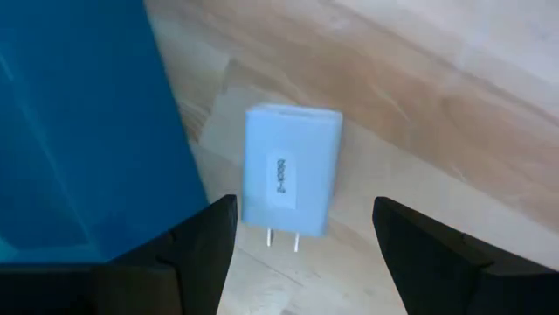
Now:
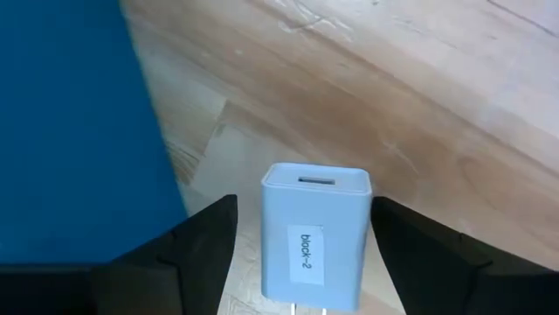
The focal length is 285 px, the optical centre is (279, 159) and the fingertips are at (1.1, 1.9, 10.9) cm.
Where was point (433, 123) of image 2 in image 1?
[417, 69]
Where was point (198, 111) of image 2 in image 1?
[205, 70]
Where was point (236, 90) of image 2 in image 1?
[238, 48]
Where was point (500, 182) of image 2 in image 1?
[479, 119]
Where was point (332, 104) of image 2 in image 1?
[326, 56]
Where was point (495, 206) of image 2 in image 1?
[477, 141]
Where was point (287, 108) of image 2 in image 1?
[285, 62]
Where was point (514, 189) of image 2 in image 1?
[492, 125]
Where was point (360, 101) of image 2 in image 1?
[351, 52]
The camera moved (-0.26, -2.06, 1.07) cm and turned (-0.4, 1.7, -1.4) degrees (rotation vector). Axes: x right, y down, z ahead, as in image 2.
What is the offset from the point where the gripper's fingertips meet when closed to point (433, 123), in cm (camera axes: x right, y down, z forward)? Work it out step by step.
Same point in image 1: (417, 69)
Lens distortion: small
Without the rotation = (417, 69) rotated by (0.4, -1.7, 1.4) degrees = (409, 71)
Disparity in y = 71 - 123 = -52 px
Pixels from centre = 71 - 159 = -88 px
Depth = (focal length × move down - pixels from centre × move ahead) / disparity = (285 × (-2.06) - (-88) × 1.07) / (-52) = (-587.1 - (-94.16)) / (-52) = -492.94 / (-52) = 9.5 cm
Right of the camera = (x - centre x) × depth / focal length = (433 - 279) × 9.5 / 285 = 5.1 cm
Down from the camera = (y - centre y) × depth / focal length = (123 - 159) × 9.5 / 285 = -1.2 cm
From the fingertips = (right, down, depth) - fingertips = (5.1, -1.2, 9.5) - (1.1, 1.9, 10.9) = (4.0, -3.1, -1.4) cm
Would closing now pinch that exact spot? no
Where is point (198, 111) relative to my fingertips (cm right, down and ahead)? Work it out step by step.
Same point in image 1: (205, 70)
Lens distortion: small
Without the rotation = (205, 70) rotated by (0.4, -1.7, 1.4) degrees = (198, 65)
Disparity in y = 65 - 111 = -46 px
Pixels from centre = 65 - 159 = -94 px
Depth = (focal length × move down - pixels from centre × move ahead) / disparity = (285 × (-2.06) - (-94) × 1.07) / (-46) = (-587.1 - (-100.58)) / (-46) = -486.52 / (-46) = 10.6 cm
Right of the camera = (x - centre x) × depth / focal length = (198 - 279) × 10.6 / 285 = -3.0 cm
Down from the camera = (y - centre y) × depth / focal length = (111 - 159) × 10.6 / 285 = -1.8 cm
From the fingertips = (right, down, depth) - fingertips = (-3.0, -1.8, 10.6) - (1.1, 1.9, 10.9) = (-4.1, -3.7, -0.3) cm
Would closing now pinch that exact spot? no
